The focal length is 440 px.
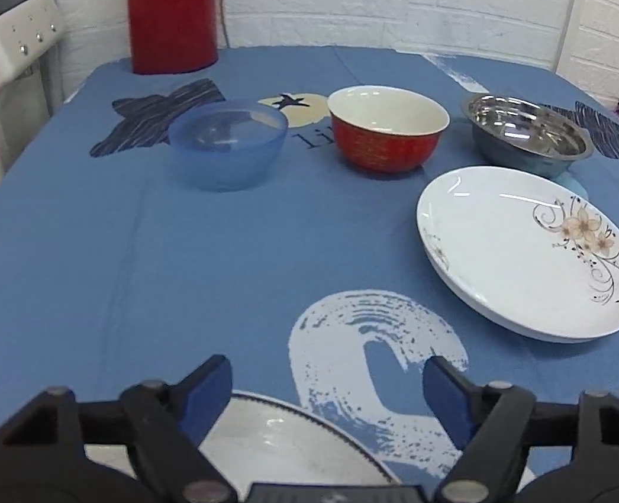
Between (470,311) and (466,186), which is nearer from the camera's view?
(470,311)

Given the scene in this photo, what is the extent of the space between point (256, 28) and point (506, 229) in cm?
56.4

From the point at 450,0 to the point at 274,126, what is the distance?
539mm

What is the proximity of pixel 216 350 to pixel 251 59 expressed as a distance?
535 millimetres

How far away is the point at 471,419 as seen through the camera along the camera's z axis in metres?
0.102

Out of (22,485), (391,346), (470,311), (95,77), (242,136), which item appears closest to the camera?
(22,485)

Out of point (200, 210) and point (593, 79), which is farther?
point (593, 79)

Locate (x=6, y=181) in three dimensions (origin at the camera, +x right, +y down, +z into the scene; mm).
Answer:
(-311, -71, 371)

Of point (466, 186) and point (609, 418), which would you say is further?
point (466, 186)

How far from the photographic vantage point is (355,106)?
15.93 inches

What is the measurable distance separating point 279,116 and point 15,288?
25.8 cm

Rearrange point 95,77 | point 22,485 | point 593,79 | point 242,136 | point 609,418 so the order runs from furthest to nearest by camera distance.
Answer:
point 593,79 → point 95,77 → point 242,136 → point 609,418 → point 22,485

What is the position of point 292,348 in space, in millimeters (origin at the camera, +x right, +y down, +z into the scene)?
(-10, 55, 248)

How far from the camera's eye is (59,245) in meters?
0.303

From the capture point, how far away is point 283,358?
24.2cm

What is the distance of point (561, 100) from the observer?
0.614m

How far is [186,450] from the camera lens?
0.235ft

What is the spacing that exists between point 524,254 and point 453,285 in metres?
0.100

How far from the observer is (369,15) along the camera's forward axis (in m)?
0.689

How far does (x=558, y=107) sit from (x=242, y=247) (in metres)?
0.558

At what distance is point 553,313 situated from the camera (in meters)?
0.266

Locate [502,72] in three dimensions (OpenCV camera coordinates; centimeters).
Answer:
(34.2, -32.4, 69.3)

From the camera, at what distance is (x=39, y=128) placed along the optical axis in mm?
659
